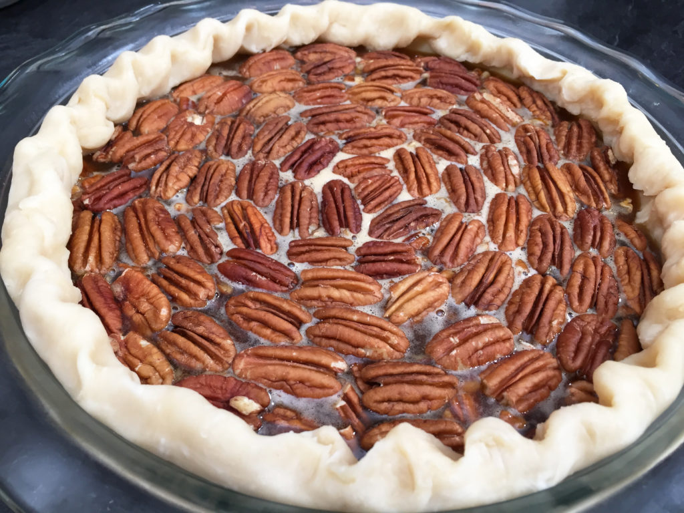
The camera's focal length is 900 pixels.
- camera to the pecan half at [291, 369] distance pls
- 28cm.
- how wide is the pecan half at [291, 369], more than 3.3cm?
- No.
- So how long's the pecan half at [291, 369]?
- 4cm.
